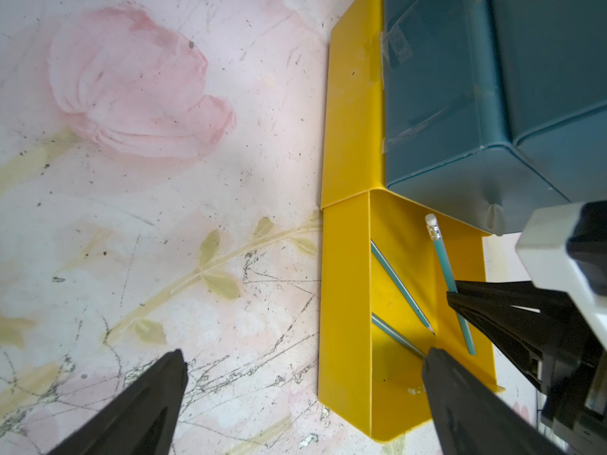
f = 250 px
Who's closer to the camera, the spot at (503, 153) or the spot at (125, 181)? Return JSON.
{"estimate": "spot at (503, 153)"}
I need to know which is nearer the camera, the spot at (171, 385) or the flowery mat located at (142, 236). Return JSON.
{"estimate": "spot at (171, 385)"}
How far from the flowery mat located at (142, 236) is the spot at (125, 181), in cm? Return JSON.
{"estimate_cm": 3.4}
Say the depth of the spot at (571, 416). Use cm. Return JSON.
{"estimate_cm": 14.1}
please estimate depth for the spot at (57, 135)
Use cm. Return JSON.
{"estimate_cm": 14.8}
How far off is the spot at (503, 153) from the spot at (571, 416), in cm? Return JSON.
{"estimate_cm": 14.0}
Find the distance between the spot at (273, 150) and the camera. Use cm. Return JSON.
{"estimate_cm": 23.0}
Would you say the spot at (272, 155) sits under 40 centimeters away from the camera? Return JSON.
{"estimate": true}
